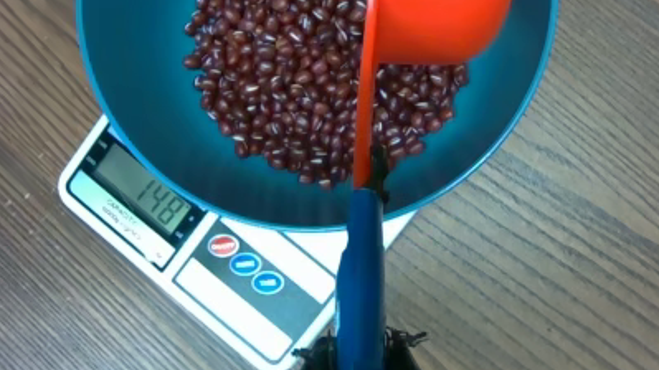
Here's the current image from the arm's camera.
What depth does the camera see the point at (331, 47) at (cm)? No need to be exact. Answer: 22 centimetres
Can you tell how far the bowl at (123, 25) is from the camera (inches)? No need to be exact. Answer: 8 inches
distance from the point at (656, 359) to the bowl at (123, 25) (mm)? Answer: 287 millimetres
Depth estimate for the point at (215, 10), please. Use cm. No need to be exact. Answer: 24 centimetres
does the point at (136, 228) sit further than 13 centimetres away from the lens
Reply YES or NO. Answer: YES
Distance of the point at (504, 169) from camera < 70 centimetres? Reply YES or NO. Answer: YES
